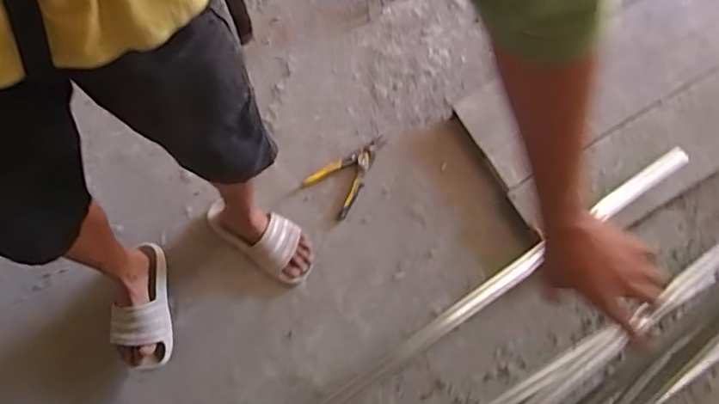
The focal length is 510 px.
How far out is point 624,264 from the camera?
0.49 metres

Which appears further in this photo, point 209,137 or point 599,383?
point 599,383

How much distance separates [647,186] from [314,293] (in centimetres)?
78.1

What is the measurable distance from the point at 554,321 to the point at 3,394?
1.23m

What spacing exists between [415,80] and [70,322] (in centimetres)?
101.8

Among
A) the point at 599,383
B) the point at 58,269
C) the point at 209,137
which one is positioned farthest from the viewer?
the point at 58,269

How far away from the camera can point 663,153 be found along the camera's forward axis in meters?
1.15

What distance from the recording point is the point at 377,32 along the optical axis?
1.36 m

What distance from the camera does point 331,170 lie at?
1239 millimetres

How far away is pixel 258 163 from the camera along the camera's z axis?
30.38 inches

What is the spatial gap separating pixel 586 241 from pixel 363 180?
0.77 m

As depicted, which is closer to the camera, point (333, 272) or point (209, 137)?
point (209, 137)

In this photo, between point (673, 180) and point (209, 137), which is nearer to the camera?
point (209, 137)

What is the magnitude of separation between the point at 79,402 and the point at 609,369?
1.15m

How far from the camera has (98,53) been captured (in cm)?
46.5

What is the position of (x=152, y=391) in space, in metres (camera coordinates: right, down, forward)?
(-0.449, 0.412, 1.099)

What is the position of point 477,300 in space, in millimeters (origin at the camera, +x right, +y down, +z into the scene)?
(258, 215, 1103)

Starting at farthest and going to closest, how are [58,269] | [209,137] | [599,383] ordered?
1. [58,269]
2. [599,383]
3. [209,137]

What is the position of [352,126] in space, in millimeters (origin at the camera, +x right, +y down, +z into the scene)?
(-18, -189, 1273)

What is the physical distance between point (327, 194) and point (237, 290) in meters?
0.31

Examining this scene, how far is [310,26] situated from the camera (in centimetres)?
136.6

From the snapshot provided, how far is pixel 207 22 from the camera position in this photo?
1.754ft

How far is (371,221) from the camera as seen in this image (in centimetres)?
121.0
